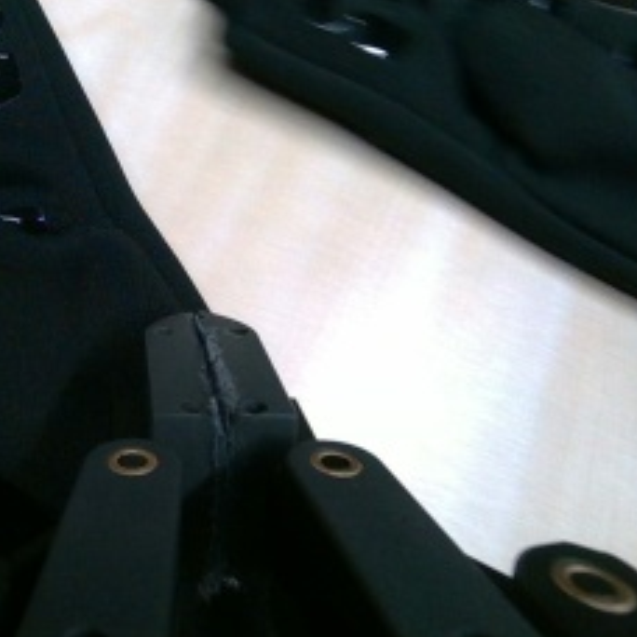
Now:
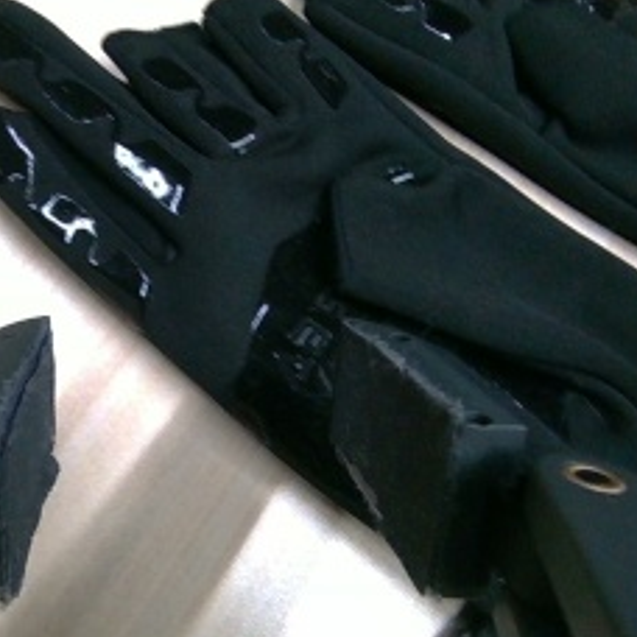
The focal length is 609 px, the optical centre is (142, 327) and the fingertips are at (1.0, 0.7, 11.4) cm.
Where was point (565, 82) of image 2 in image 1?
[517, 99]
